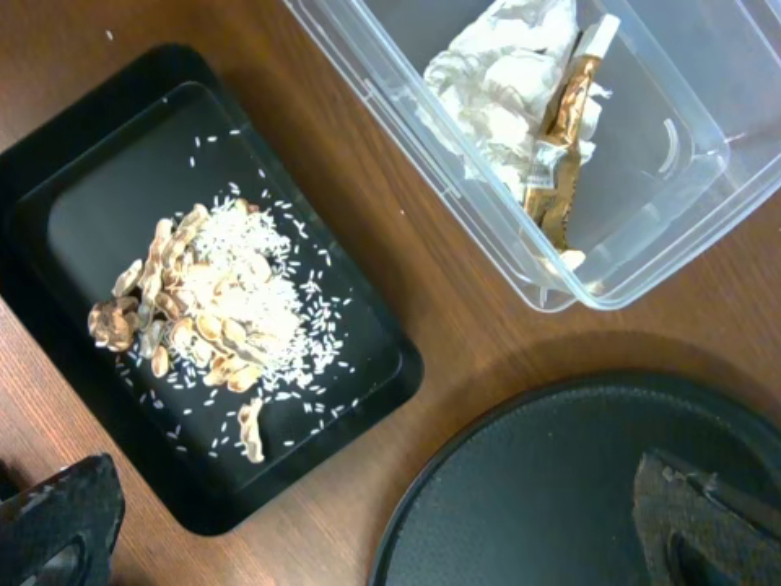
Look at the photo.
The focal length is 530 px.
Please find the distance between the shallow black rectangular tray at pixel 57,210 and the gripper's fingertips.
35.4 centimetres away.

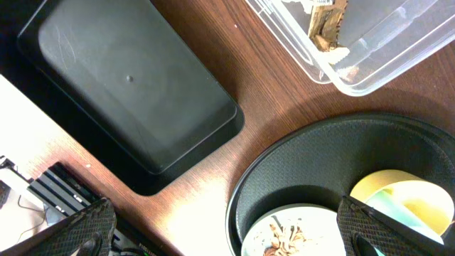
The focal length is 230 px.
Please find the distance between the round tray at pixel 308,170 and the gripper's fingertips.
26.5 centimetres away.

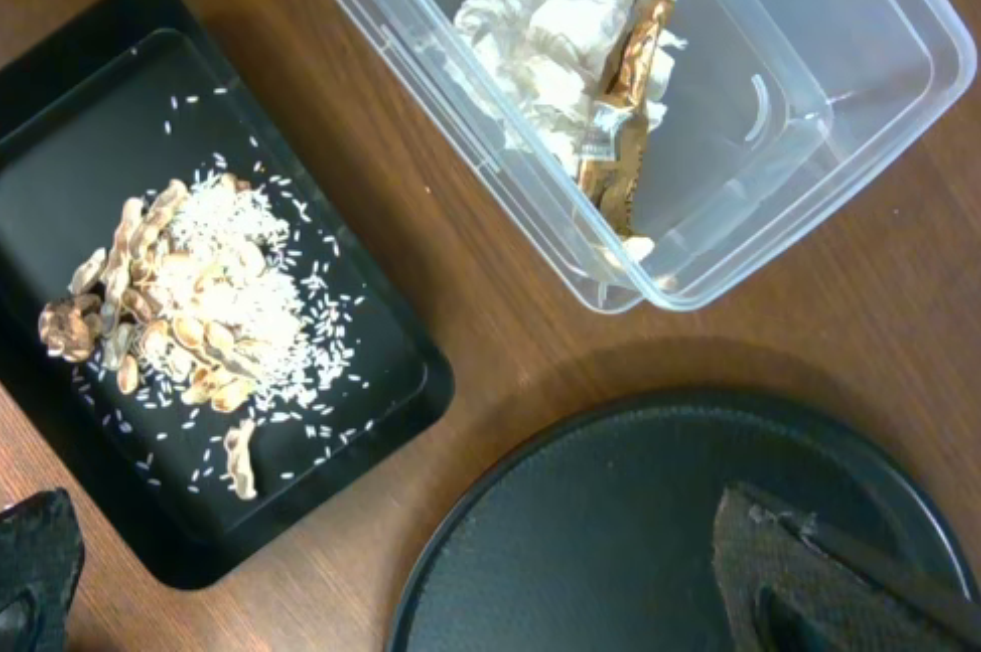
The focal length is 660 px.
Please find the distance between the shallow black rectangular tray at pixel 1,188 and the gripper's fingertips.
35.4 centimetres away.

